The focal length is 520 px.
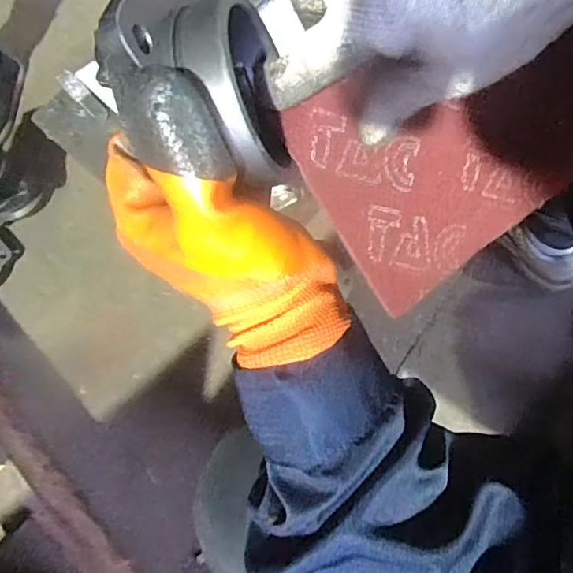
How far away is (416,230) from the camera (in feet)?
0.890

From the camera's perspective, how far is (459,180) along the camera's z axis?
269 mm

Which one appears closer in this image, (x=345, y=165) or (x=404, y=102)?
(x=404, y=102)

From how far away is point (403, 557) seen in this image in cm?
21.4

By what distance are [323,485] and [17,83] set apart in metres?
0.984

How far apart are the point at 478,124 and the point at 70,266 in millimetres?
764

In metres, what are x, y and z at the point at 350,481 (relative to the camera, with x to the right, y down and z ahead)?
(0.027, 0.079, 0.222)

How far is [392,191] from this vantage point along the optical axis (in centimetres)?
26.1

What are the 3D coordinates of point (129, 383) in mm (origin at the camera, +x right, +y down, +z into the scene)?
(-227, 139, 809)

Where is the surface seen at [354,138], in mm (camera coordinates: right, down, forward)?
(34, -73, 248)

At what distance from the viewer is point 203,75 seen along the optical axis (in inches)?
7.62

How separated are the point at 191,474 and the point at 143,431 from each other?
0.343 ft

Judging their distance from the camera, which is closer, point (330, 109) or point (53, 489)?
point (330, 109)

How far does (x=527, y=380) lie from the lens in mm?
753

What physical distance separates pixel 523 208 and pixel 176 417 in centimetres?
65.2

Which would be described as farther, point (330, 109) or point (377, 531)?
point (330, 109)

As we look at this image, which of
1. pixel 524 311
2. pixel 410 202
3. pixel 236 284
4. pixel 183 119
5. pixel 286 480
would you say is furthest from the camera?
pixel 524 311

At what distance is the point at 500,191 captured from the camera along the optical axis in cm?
27.7

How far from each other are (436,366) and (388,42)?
627mm

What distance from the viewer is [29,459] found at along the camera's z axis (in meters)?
0.681

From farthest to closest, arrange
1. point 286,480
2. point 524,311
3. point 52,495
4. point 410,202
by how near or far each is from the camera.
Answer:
point 524,311 → point 52,495 → point 410,202 → point 286,480

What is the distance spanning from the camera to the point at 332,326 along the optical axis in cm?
22.7

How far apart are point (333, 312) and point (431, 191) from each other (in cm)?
9.0
